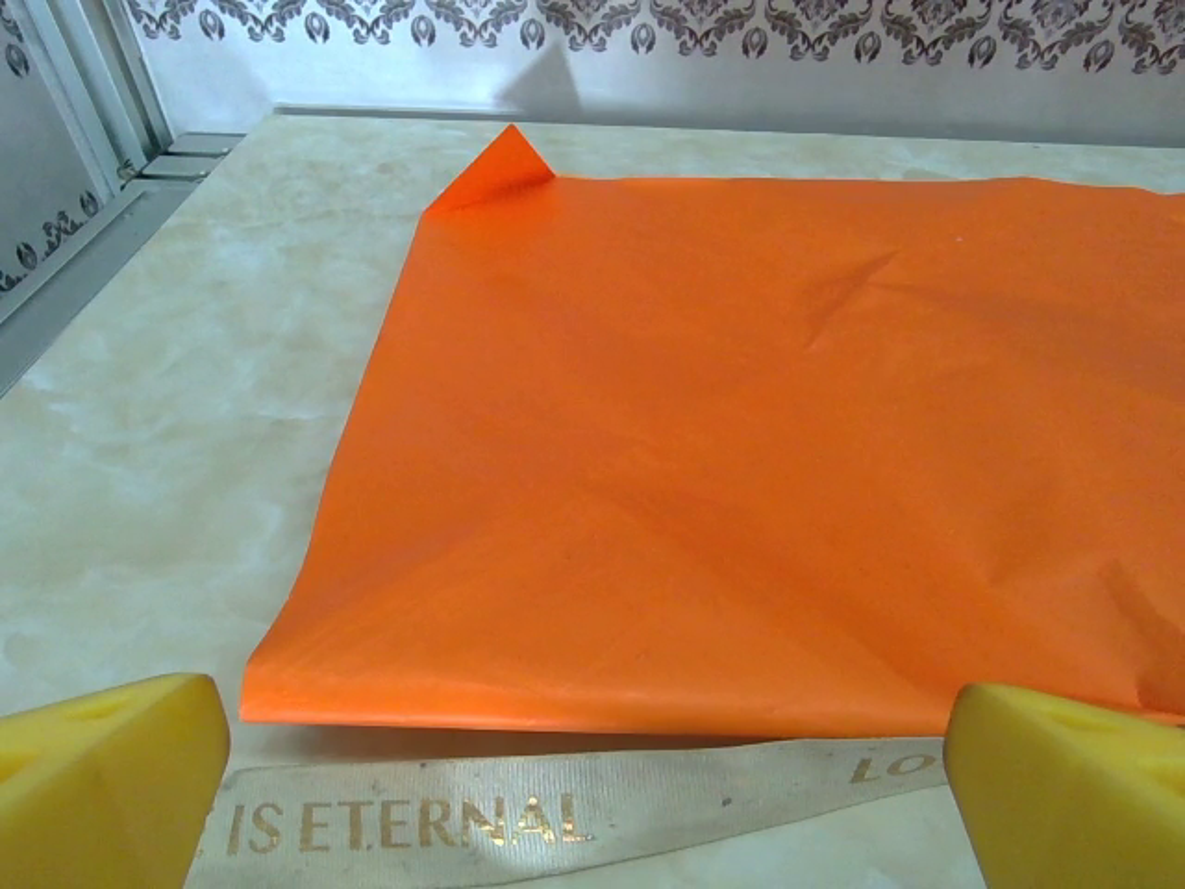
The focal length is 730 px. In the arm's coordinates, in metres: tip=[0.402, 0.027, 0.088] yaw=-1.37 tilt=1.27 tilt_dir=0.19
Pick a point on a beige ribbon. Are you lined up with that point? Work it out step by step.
Beige ribbon: at (556, 801)
Where the gripper would land if lowered straight down: (574, 858)
Offset right in the image ~ -0.004 m
Offset up in the image ~ 0.018 m
Image right, in the arm's axes = (cos(yaw), sin(yaw)) = (cos(-1.37), sin(-1.37)) = (0.199, -0.980)
Image up, in the arm's axes = (-sin(yaw), cos(yaw)) = (0.980, 0.199)
Move = offset right * image right + offset up * image up = -0.004 * (0.199, -0.980) + 0.018 * (0.980, 0.199) = (0.017, 0.008) m
Target = tip + move = (0.402, 0.027) + (0.017, 0.008) = (0.419, 0.035) m
Length of the move = sqrt(0.017**2 + 0.008**2) = 0.019 m
Lined up (within 0.02 m)? 0.019 < 0.02, so yes
